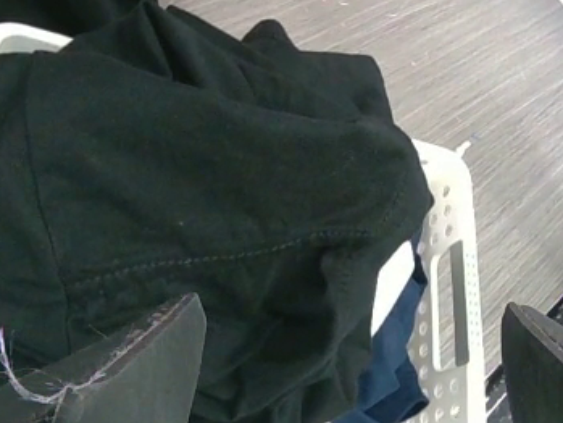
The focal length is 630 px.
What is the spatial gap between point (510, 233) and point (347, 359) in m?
0.283

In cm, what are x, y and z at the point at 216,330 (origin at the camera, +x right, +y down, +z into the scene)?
(-2.5, 4.7, 25.1)

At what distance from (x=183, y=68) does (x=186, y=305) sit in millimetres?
156

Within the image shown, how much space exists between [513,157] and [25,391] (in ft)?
1.747

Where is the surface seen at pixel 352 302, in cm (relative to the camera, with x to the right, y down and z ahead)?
(2.8, 3.6, 24.5)

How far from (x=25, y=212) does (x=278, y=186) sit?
0.079m

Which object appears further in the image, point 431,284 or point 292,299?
point 431,284

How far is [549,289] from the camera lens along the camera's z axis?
0.506 meters

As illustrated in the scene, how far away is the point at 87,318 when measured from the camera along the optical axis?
216mm

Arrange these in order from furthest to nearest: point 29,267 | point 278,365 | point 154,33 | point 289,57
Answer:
point 289,57 → point 154,33 → point 278,365 → point 29,267

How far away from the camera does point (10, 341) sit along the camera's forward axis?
212 millimetres

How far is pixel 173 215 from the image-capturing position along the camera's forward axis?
21.8 centimetres

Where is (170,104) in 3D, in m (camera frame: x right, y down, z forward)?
(-0.035, -0.034, 0.208)

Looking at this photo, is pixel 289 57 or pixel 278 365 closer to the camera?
pixel 278 365

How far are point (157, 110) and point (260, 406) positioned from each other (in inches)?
4.53

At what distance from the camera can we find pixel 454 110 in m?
0.557

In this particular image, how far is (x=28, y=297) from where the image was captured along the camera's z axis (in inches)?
8.20

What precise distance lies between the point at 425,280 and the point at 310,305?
6.94 inches

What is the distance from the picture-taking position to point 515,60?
618 mm

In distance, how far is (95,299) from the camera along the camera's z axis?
8.48 inches

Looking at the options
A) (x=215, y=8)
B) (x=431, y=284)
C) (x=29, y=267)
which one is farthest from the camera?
(x=215, y=8)

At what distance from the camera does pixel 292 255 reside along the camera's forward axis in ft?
0.784

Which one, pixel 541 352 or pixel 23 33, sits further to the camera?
pixel 23 33
